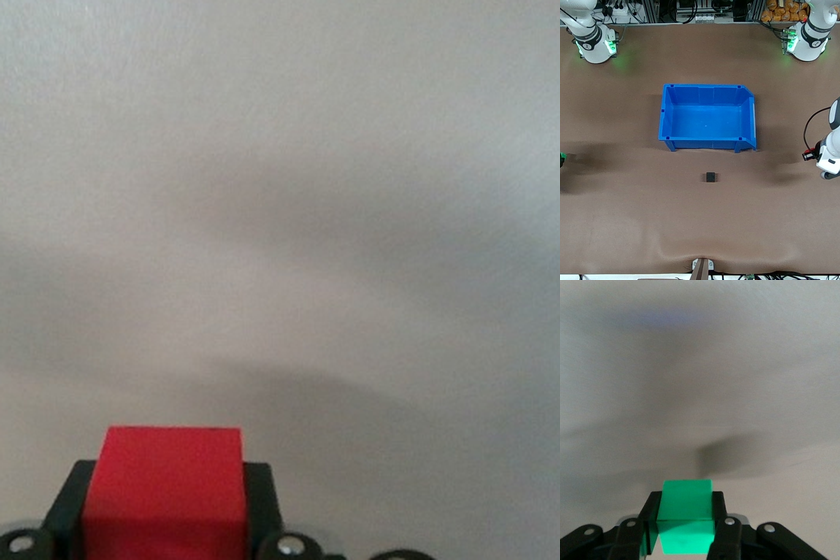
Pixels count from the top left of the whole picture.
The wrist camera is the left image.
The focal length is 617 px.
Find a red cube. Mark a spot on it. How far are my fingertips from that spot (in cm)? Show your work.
Where the fingertips would meet: at (167, 521), depth ≈ 16.4 cm
Red cube: at (165, 529), depth ≈ 12.7 cm
Forward = object depth − fingertip depth = 12.7 − 16.4 = -3.7 cm
Right of the fingertips ≈ 0.2 cm
Down from the fingertips ≈ -1.2 cm
Distance = √(forward² + right² + down²) = √((-3.7)² + 0.2² + (-1.2)²) = 3.9 cm
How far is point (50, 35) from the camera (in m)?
0.207
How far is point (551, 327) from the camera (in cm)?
22.2
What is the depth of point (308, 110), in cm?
20.8
